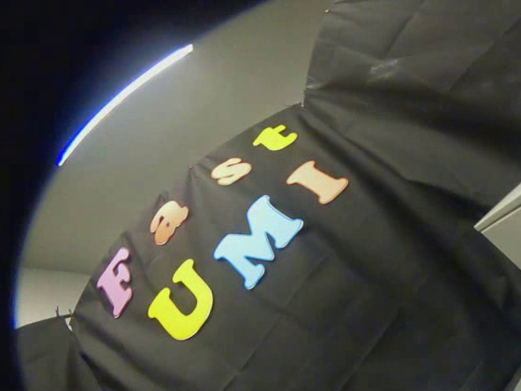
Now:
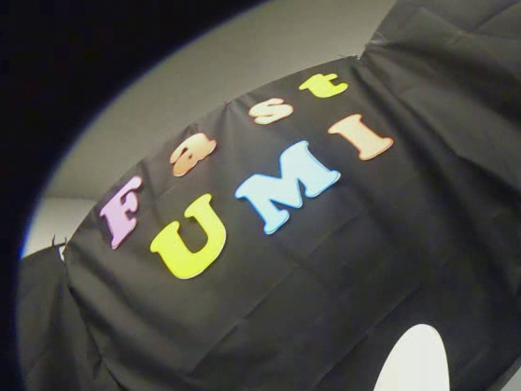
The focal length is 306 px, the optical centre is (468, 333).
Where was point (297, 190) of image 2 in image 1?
[267, 244]
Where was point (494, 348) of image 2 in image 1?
[488, 364]
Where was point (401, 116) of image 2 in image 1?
[351, 154]
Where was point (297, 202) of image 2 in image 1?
[269, 254]
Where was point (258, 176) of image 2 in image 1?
[230, 236]
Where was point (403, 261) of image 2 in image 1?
[378, 293]
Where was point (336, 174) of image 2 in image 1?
[300, 222]
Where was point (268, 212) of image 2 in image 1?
[245, 268]
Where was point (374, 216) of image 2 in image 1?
[343, 254]
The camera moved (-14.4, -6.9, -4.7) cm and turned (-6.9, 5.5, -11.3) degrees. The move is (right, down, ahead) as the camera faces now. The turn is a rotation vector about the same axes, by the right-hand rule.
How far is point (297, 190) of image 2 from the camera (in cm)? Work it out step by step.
Match in image 1: (267, 244)
Lens distortion: too large to triangulate
Estimated depth ≈ 88.7 cm
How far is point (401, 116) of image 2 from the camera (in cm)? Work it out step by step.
Match in image 1: (351, 154)
Lens distortion: too large to triangulate
Estimated depth ≈ 94.8 cm
